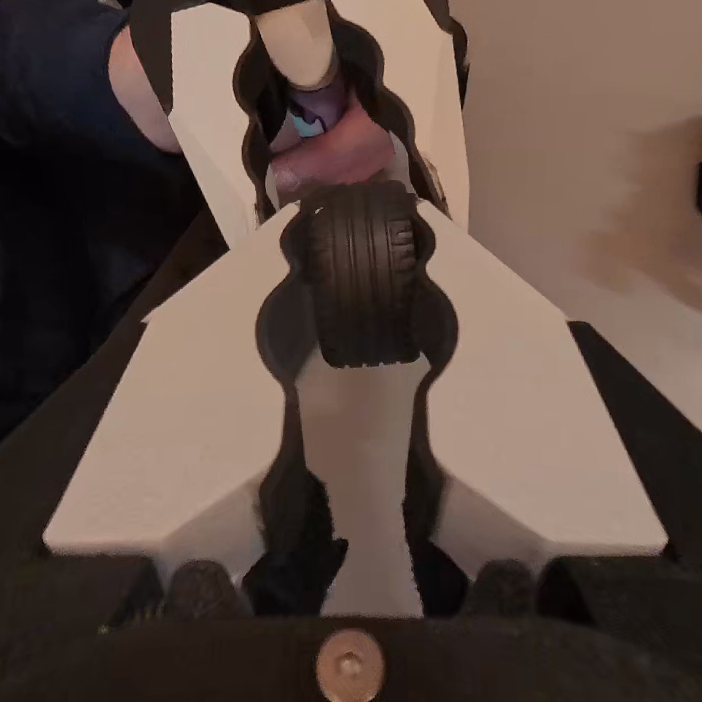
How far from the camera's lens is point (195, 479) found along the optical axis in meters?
0.07

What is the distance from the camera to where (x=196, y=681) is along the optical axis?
0.05 m

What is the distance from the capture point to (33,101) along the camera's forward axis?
338 millimetres

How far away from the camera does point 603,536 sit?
6.7 centimetres

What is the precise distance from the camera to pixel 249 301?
9.7 cm

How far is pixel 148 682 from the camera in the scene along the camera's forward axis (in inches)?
2.11

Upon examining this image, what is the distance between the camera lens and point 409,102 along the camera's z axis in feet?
0.48

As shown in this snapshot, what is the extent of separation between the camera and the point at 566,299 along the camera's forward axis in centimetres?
25.2

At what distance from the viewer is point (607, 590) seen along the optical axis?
2.49 inches
